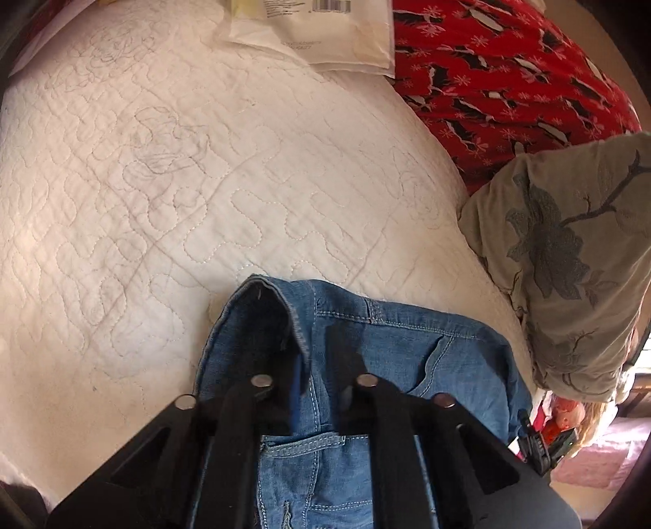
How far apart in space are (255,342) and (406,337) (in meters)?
0.11

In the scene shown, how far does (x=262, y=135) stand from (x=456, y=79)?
9.24 inches

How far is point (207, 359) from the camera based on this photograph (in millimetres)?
115

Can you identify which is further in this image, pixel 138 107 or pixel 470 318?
pixel 470 318

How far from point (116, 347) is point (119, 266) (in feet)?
0.14

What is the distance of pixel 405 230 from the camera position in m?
0.19

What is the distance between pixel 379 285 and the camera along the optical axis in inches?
6.78

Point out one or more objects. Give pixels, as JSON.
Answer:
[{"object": "jeans", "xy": [370, 364]}]

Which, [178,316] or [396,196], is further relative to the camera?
[396,196]

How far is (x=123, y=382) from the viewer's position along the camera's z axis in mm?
95

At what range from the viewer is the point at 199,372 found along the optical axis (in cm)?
11.2

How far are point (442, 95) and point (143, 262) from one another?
13.14 inches

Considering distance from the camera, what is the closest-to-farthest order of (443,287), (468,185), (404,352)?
(404,352)
(443,287)
(468,185)

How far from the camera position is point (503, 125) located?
0.637ft

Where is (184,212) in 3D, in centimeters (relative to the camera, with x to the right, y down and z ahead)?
(-7.1, -3.0, 12.0)

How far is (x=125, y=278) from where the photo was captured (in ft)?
0.34

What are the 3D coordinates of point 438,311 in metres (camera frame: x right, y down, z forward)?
(0.102, 0.037, 0.188)

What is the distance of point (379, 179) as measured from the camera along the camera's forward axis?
0.18 meters
